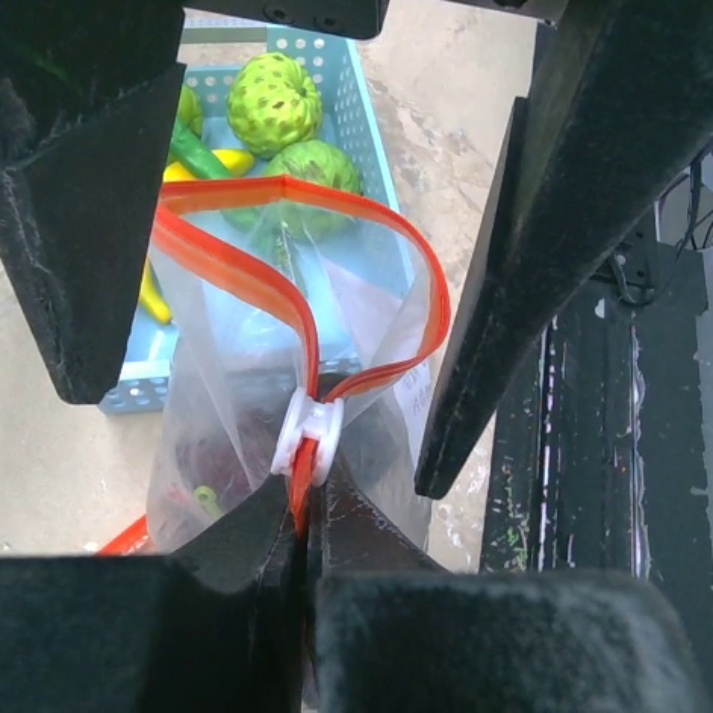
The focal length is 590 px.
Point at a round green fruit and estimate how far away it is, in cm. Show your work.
Pixel: (273, 99)
Opposite edges: (230, 124), (314, 82)
Size in the image = √((314 − 230)² + (124 − 82)²) = 94 px
True size ≈ 7.2 cm
Depth = focal length × true size ÷ size in the image = 590 × 7.2 ÷ 94 = 45.2 cm
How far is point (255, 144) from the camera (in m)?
0.447
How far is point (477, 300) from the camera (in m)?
0.078
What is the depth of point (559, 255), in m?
0.068
